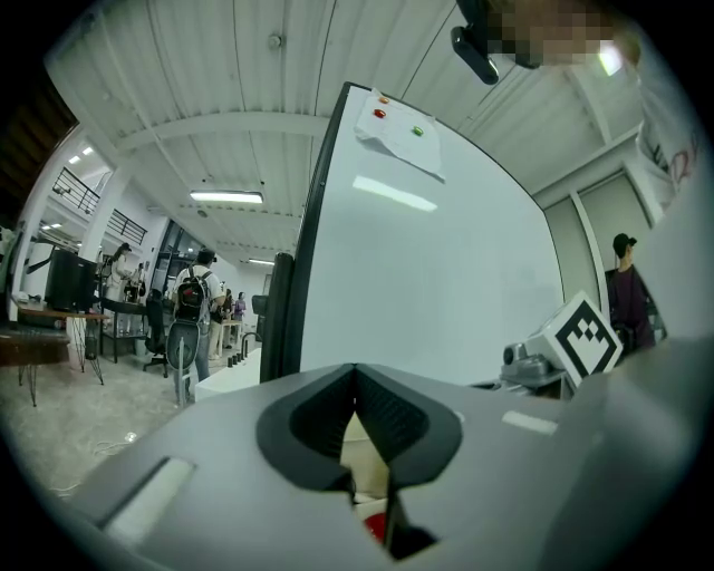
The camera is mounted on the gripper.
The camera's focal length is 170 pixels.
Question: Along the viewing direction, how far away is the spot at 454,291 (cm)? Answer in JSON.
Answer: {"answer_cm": 23.5}

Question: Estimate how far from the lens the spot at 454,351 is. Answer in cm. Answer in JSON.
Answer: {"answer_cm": 21.9}

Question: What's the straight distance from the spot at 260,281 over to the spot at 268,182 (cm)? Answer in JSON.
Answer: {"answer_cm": 248.6}

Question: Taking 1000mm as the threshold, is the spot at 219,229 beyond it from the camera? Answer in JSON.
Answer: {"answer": true}

